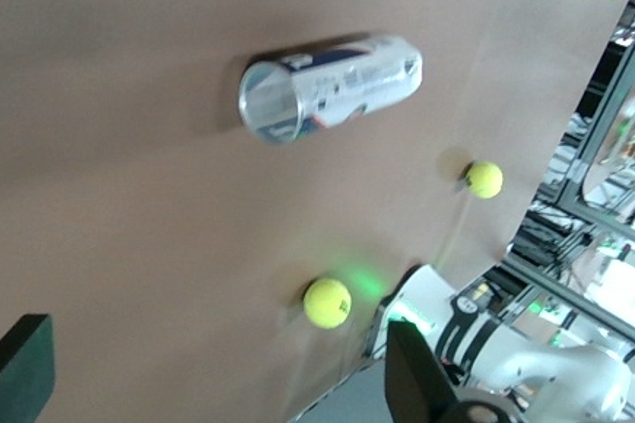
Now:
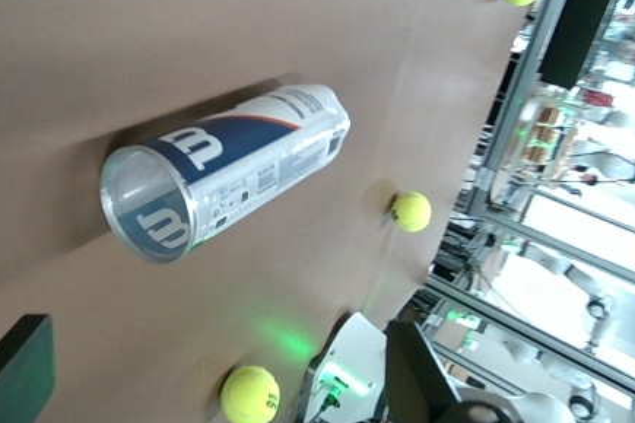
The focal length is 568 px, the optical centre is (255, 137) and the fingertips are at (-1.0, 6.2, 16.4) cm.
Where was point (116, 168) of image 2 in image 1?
[250, 75]
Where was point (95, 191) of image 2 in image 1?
[232, 92]
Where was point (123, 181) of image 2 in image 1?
[253, 84]
